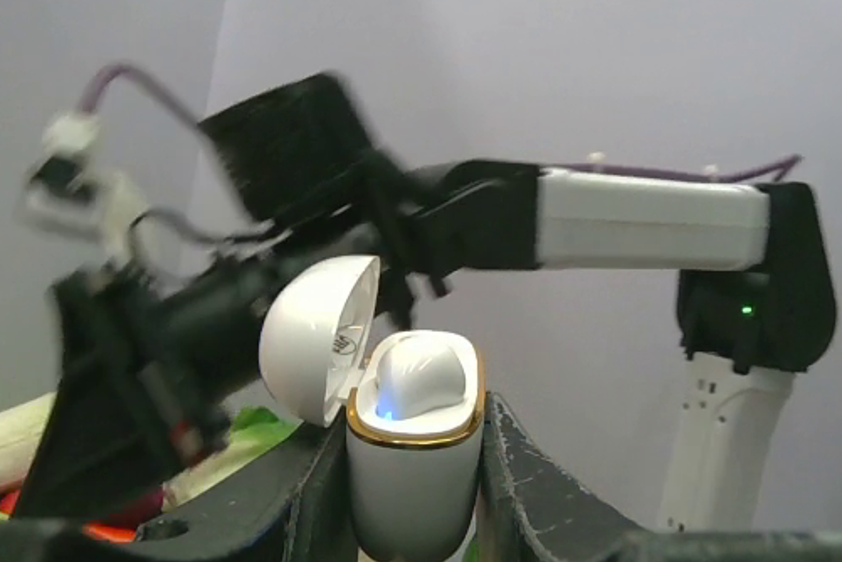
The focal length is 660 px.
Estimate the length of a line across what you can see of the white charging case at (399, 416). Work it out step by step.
True span ≈ 5.4 cm
Edges: (313, 268), (466, 531)
Span in the image = √((466 - 313)² + (531 - 268)²) = 304 px
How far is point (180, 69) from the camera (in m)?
0.930
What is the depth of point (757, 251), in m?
0.426
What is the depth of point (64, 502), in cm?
28.1
